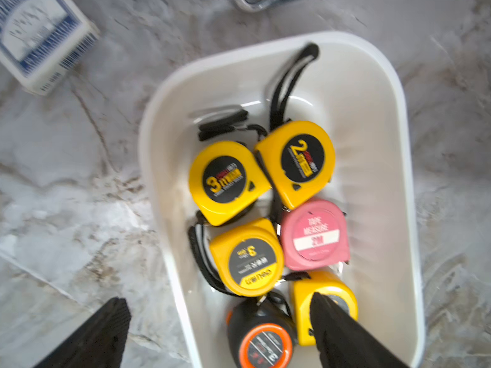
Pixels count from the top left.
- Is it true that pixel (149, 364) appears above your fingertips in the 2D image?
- No
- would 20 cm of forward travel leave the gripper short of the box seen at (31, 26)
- No
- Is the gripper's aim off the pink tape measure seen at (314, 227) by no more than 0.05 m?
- No
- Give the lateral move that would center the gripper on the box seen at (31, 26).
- 13 cm left
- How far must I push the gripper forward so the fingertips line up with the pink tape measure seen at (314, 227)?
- Approximately 9 cm
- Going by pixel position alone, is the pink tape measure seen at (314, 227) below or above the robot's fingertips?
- Above
